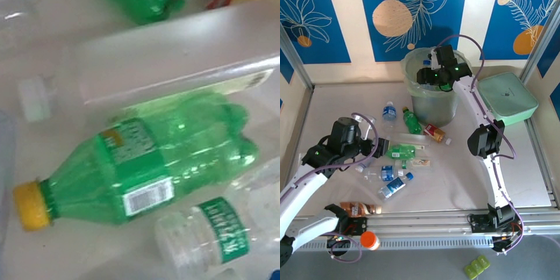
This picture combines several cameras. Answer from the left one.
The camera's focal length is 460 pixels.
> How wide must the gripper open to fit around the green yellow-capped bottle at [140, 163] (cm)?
5.9 centimeters
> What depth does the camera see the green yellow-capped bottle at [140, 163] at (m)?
It's 0.274 meters away.
